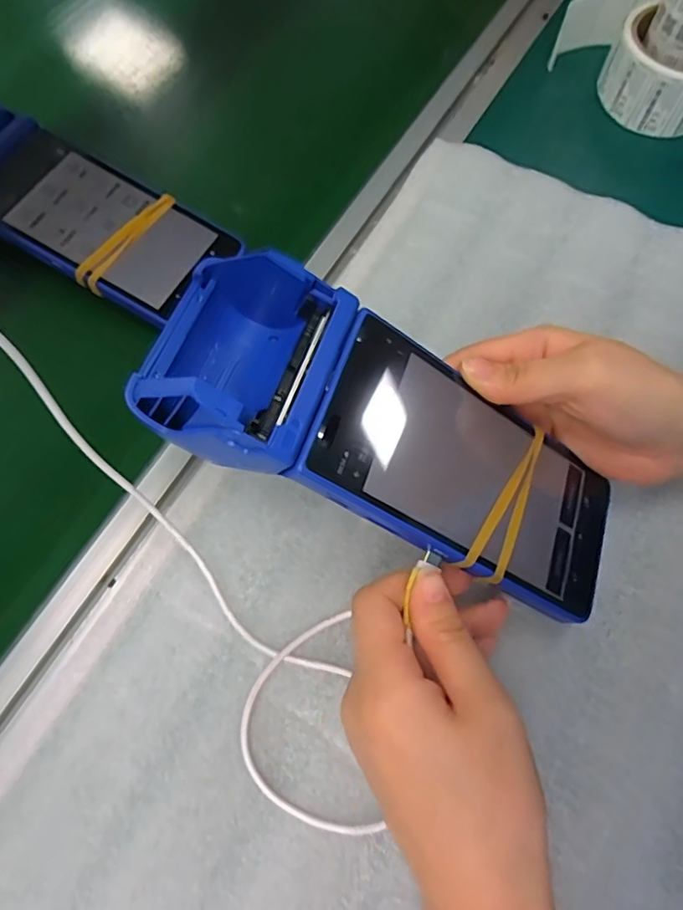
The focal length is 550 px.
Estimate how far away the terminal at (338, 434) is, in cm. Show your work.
Endpoints: (166, 321), (603, 541)
True span ~ 21.8 cm
Span in pixels = sqrt((603 - 166)**2 + (541 - 321)**2) = 489 px
Distance = focal length * true span / span in pixels = 550 * 21.8 / 489 = 24.5 cm
